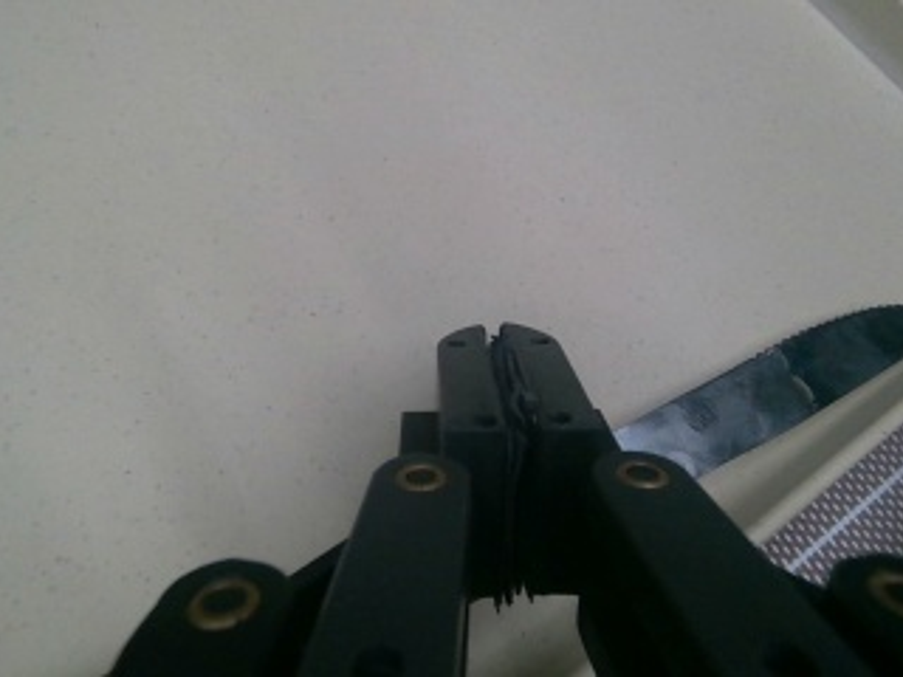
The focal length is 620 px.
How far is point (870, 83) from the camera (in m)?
0.166
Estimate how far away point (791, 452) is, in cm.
11.7
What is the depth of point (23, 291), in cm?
10.9
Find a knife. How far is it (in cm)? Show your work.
Pixel: (785, 385)
Edges: (775, 348), (809, 413)
Size in the image = √((809 − 775)² + (413 − 348)²) = 73 px
Physical size ≈ 1.4 cm
Depth = focal length × physical size / size in the image = 620 × 1.4 / 73 = 11.9 cm
